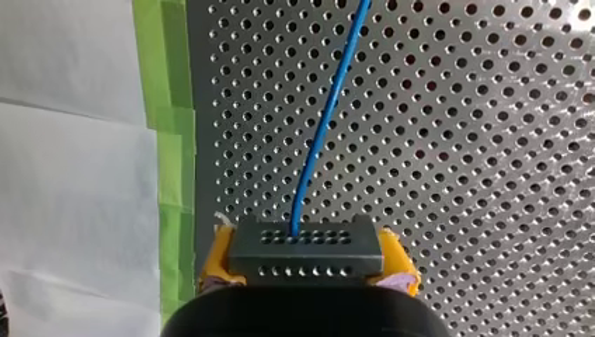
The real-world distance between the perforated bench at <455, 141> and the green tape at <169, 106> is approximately 26.6 cm.
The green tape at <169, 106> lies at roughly 40.8 cm from the camera.
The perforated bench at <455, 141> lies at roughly 36.7 cm from the camera.
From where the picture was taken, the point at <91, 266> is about 52.6 cm away.
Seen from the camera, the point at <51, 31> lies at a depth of 40.5 cm.
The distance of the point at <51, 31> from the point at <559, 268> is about 53.1 cm.
